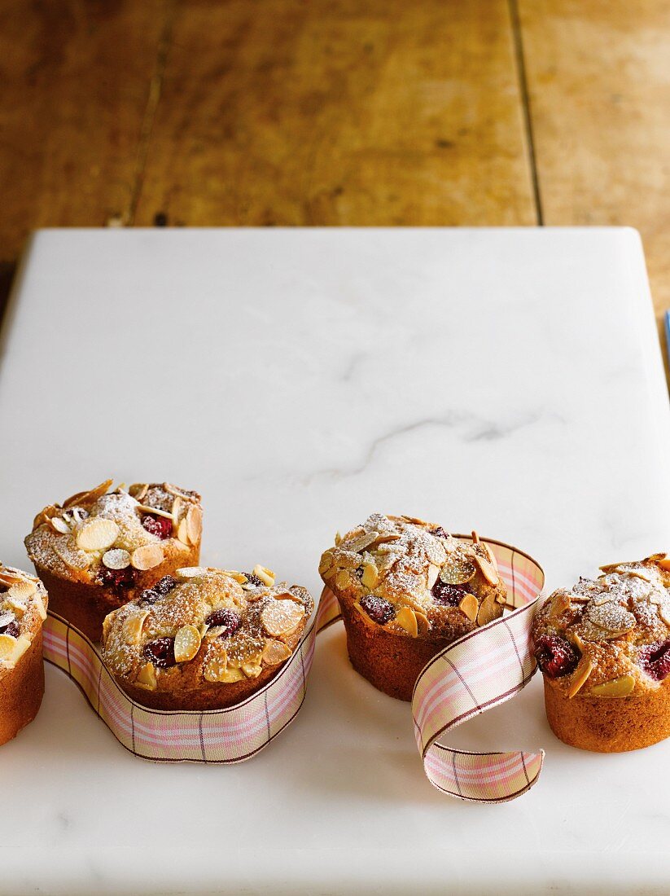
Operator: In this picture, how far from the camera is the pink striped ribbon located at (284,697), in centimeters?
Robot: Around 66.6 centimeters.
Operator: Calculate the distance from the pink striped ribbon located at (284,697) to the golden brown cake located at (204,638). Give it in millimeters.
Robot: Around 42 millimeters.
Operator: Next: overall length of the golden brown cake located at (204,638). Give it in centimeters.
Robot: Around 8.2 centimeters.
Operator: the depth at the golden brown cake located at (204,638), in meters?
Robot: Around 0.651 meters.
